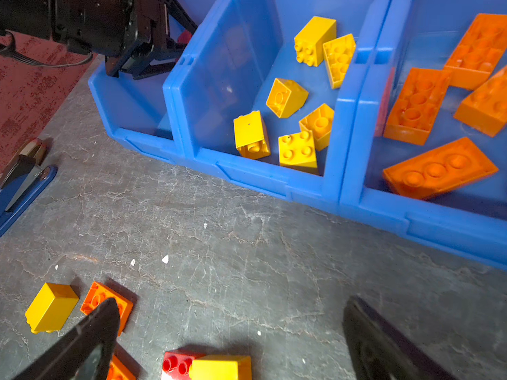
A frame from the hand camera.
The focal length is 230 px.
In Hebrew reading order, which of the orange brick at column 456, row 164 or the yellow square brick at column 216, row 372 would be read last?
The yellow square brick
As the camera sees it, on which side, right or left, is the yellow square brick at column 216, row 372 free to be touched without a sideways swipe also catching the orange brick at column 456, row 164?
Left
